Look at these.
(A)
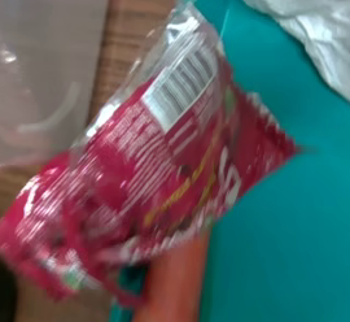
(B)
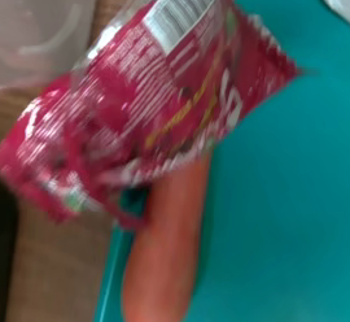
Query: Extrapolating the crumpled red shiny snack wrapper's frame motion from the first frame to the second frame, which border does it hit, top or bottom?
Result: top
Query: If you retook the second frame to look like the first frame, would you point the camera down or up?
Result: up
